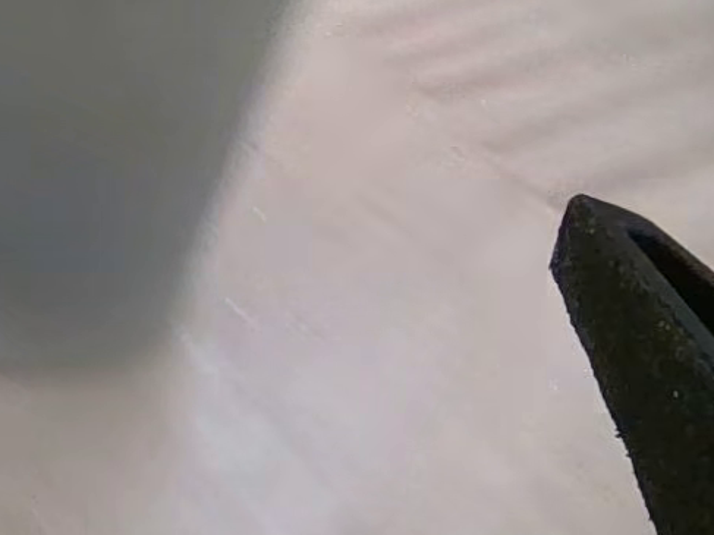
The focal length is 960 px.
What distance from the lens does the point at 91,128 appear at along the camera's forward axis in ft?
0.38

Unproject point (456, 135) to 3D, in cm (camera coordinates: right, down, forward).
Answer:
(2.1, -3.0, 22.9)

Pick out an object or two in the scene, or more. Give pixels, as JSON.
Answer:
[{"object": "cup", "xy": [52, 5]}]

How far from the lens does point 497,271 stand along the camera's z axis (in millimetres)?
209

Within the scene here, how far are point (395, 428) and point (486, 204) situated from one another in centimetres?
6.1

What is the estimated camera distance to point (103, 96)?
11.3 centimetres

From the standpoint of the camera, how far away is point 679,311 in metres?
0.11

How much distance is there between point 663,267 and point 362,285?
8.8 cm

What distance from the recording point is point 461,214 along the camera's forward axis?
21.5 centimetres

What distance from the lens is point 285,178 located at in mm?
207

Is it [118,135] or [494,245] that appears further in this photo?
[494,245]

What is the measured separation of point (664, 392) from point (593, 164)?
0.13m

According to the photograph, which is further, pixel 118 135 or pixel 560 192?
pixel 560 192

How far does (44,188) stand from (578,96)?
0.16 meters

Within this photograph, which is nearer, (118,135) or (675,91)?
(118,135)

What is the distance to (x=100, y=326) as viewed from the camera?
160 millimetres

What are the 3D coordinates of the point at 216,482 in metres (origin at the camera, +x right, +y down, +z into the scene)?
(-0.024, 0.037, 0.164)

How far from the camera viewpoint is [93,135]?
4.66 inches
